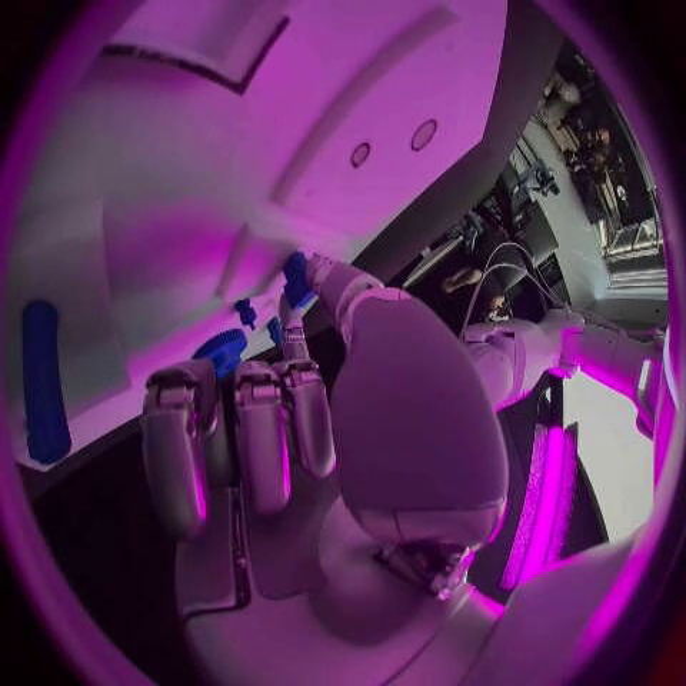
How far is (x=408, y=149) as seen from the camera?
96mm

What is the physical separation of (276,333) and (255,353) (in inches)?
4.14

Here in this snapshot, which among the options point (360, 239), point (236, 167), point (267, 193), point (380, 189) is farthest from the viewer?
point (360, 239)

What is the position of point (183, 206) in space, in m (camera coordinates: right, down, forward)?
(-0.058, -0.041, 0.052)

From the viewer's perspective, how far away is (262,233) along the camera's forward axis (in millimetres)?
93

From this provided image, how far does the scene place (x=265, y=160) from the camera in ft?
0.20

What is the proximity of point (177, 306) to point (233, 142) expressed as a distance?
0.08 m

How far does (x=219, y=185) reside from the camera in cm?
5.7

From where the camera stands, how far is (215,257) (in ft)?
0.28

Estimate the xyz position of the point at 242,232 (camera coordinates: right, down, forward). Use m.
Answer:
(-0.049, -0.046, 0.087)

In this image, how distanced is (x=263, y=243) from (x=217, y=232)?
30 mm

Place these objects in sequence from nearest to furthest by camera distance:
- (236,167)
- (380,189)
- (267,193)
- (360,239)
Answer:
1. (236,167)
2. (267,193)
3. (380,189)
4. (360,239)

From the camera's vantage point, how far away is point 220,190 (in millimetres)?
59

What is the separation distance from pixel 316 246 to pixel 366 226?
0.06 m

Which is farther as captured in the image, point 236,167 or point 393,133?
point 393,133

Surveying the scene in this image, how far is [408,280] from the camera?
60.56 inches

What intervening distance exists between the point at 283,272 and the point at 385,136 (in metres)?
0.10

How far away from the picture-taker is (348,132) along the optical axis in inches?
2.60

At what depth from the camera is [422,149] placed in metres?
0.10

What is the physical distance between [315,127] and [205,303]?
0.352 feet

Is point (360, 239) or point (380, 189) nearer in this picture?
point (380, 189)

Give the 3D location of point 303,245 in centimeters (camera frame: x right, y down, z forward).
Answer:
(-2.4, -5.6, 12.9)
